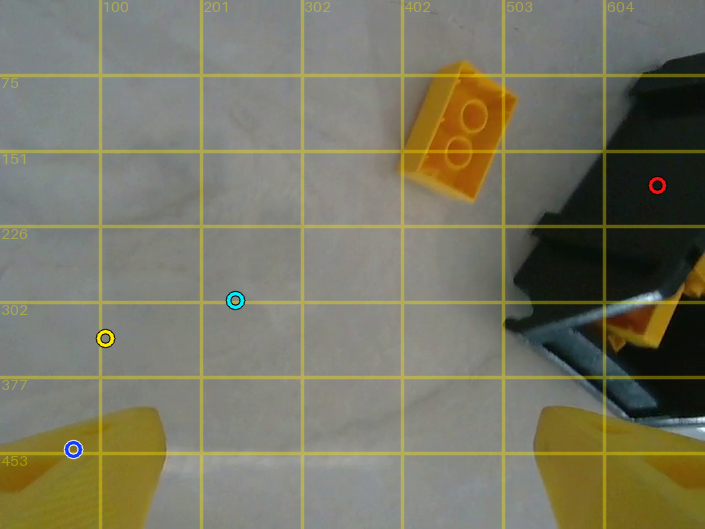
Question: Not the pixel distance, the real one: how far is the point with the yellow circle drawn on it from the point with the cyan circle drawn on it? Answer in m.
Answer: Between the point with the yellow circle drawn on it and the point with the cyan circle drawn on it, the distance is 0.052 m.

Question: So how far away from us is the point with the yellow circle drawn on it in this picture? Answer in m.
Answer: The estimated depth of the point with the yellow circle drawn on it from the camera is 0.168 m.

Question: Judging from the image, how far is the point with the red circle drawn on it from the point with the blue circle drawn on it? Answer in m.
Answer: Straight-line distance, the point with the red circle drawn on it to the point with the blue circle drawn on it: 0.230 m.

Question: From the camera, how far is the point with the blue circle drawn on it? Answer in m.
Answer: The distance between the camera and the point with the blue circle drawn on it comes out to 0.071 m.

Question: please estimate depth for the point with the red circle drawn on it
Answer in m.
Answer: In this image, the depth of the point with the red circle drawn on it is roughly 0.191 m.

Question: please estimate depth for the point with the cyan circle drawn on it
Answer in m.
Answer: The depth at the point with the cyan circle drawn on it is 0.183 m.

